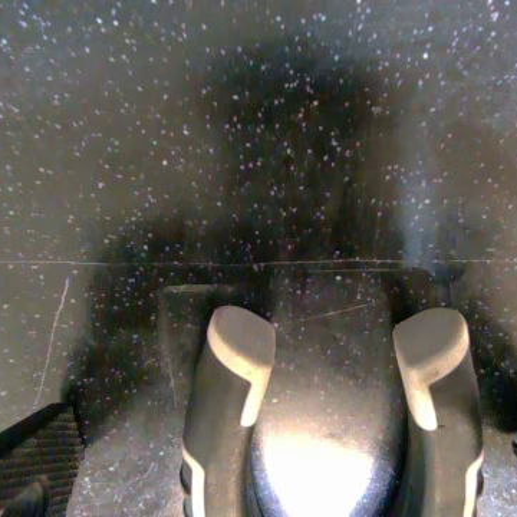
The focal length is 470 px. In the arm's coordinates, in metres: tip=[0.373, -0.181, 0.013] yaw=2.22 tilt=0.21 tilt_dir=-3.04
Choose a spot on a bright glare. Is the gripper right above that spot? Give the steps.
Bright glare: at (318, 471)
Spot straight below the gripper: (288, 432)
Error right in the picture ≈ 0.006 m
Error up in the picture ≈ -0.010 m
Picture right, in the arm's axes = (cos(yaw), sin(yaw)) = (cos(2.22), sin(2.22)) = (-0.605, 0.797)
Picture up, in the arm's axes = (-sin(yaw), cos(yaw)) = (-0.797, -0.605)
Move = error right × picture right + error up × picture up = 0.006 × (-0.605, 0.797) + (-0.010) × (-0.797, -0.605) = (0.004, 0.011) m
Goal = tip + move = (0.373, -0.181) + (0.004, 0.011) = (0.377, -0.170) m
Length of the move = √(0.004² + 0.011²) = 0.012 m
Lined up (within 0.02 m)? 0.012 < 0.02, so yes
